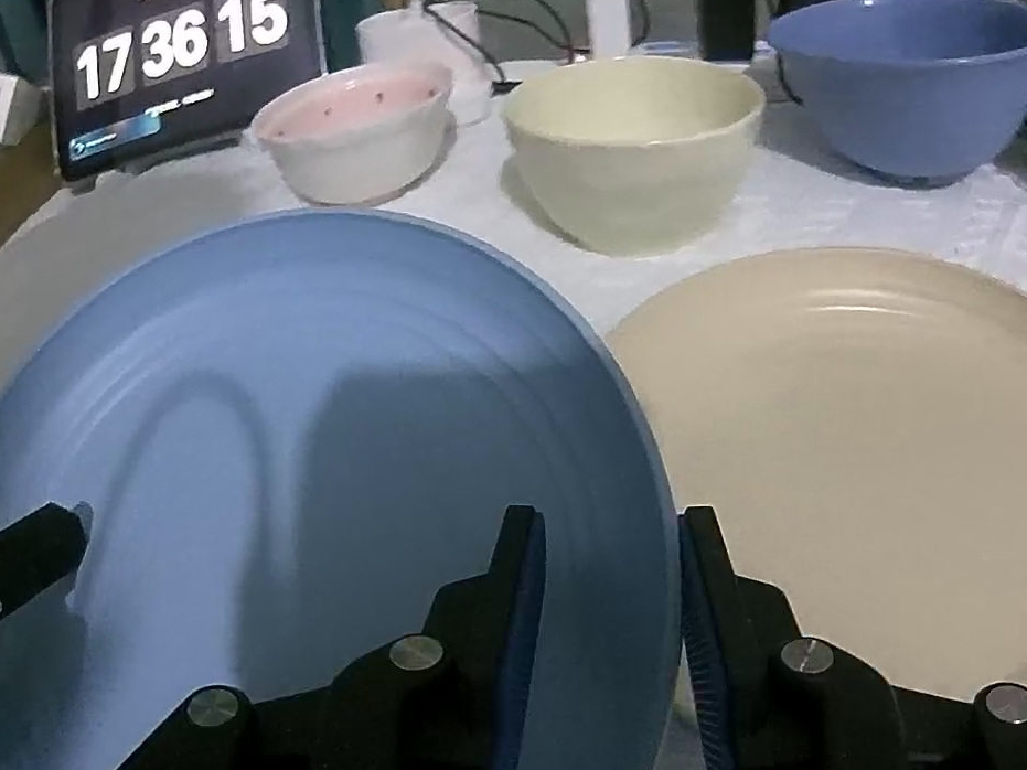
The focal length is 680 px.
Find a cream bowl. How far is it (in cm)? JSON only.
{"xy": [633, 148], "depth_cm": 25.6}
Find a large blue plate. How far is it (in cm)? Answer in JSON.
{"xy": [308, 464], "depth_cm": 15.1}
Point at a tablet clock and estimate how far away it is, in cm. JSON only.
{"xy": [181, 54], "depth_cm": 42.3}
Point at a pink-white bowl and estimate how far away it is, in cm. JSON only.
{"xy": [357, 142], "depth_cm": 32.1}
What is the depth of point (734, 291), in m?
0.24
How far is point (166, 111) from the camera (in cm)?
42.9
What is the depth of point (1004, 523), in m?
0.18
